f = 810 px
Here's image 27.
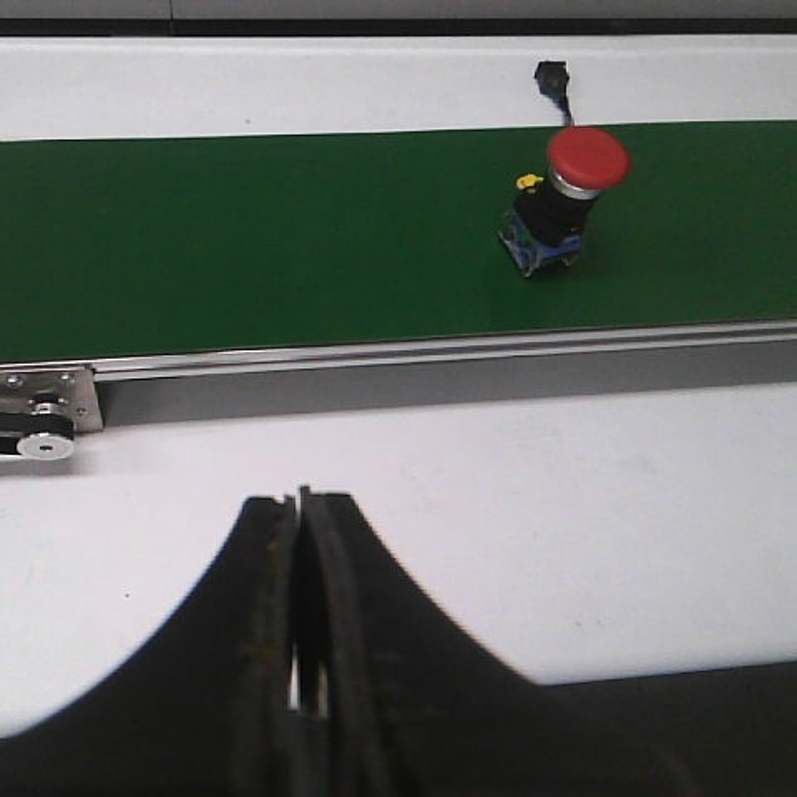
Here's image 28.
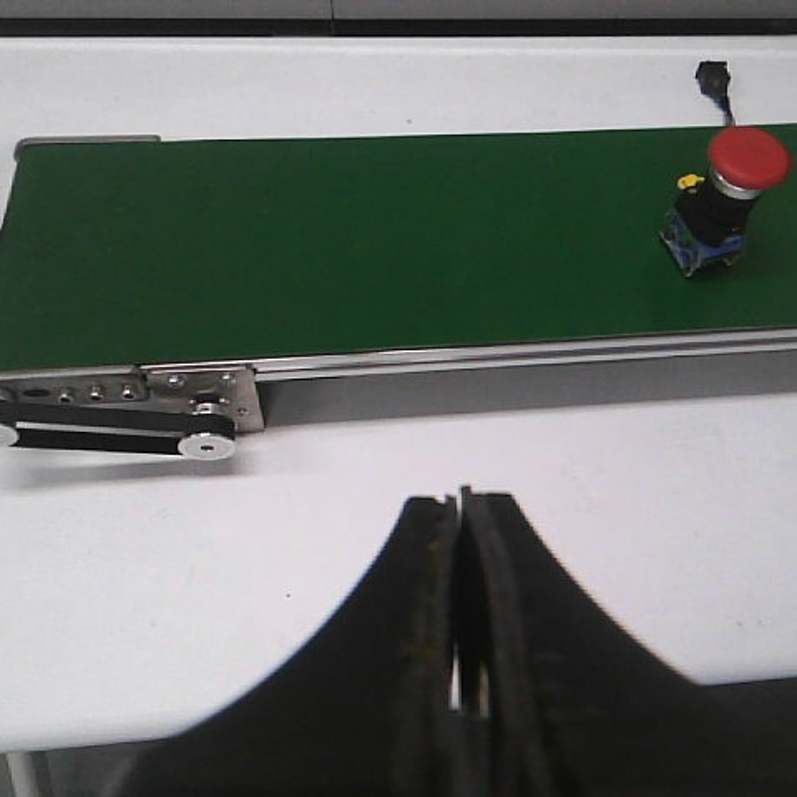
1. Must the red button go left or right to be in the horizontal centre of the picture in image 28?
left
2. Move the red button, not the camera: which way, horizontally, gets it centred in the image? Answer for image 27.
left
